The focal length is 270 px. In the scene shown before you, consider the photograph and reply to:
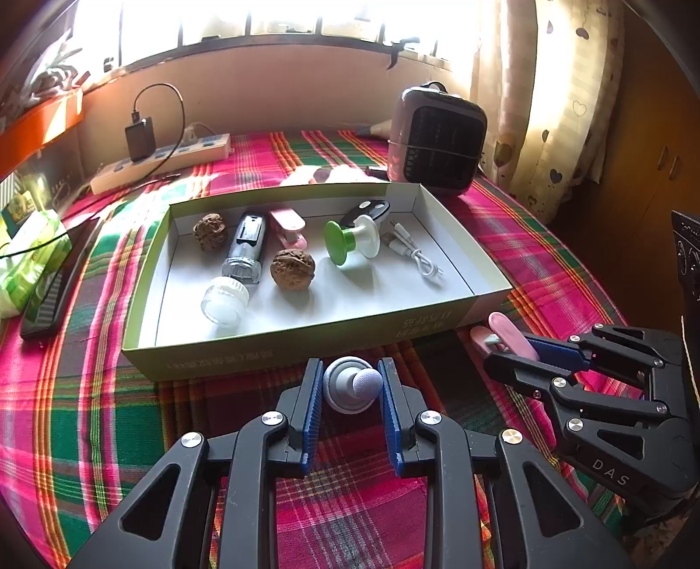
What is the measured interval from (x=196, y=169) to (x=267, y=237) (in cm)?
23.3

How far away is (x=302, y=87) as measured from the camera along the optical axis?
41.6 cm

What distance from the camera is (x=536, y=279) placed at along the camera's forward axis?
0.236 metres

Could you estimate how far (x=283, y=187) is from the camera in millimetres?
211

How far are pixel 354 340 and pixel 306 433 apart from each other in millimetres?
74

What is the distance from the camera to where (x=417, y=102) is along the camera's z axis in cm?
22.7

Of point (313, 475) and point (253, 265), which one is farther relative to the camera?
point (253, 265)

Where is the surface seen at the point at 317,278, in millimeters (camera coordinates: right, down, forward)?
(-23, -14, 193)

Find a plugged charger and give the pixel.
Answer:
(140, 139)

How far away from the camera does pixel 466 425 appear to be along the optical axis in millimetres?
134

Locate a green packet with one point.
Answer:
(30, 258)

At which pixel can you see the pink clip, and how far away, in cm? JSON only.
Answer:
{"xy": [511, 335], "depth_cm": 13.1}

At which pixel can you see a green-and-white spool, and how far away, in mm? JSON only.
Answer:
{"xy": [350, 238], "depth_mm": 190}

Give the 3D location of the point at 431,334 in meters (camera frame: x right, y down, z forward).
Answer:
(0.055, 0.025, 0.175)

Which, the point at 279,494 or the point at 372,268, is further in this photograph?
the point at 372,268

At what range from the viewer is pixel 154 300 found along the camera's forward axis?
0.146 meters

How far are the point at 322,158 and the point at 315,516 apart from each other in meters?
0.408

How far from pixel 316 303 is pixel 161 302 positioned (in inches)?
4.44

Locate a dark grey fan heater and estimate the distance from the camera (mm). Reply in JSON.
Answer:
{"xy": [438, 144], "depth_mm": 258}

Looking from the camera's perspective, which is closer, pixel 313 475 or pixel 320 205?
pixel 313 475

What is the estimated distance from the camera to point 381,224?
0.793ft

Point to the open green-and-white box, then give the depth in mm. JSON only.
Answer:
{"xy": [306, 345], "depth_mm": 134}

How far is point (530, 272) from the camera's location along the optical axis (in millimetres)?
242
